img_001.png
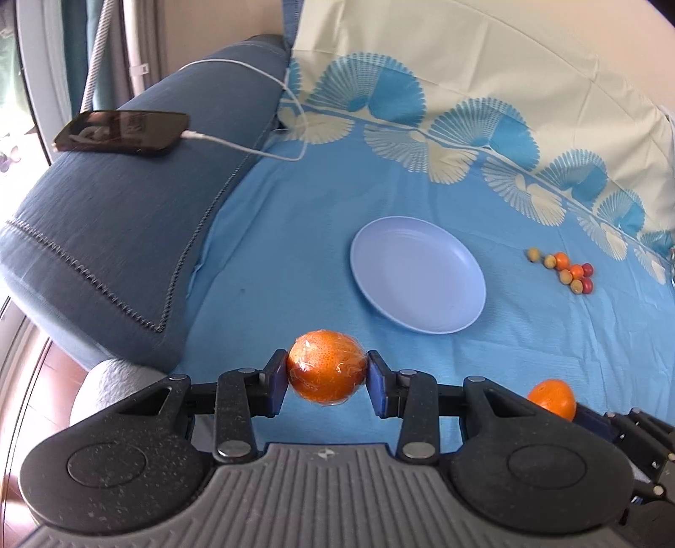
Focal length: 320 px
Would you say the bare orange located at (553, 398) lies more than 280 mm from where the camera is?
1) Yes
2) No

2

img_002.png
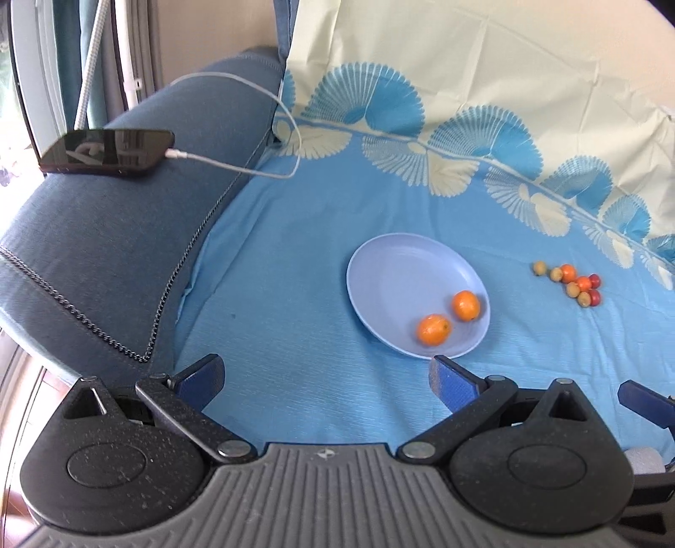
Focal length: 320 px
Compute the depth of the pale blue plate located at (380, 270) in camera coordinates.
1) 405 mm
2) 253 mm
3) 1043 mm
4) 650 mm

1

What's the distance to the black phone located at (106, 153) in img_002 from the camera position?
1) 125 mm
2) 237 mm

2

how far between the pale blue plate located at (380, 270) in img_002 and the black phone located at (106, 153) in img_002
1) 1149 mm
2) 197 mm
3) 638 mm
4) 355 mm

4

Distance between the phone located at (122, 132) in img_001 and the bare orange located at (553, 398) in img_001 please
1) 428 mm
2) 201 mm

1

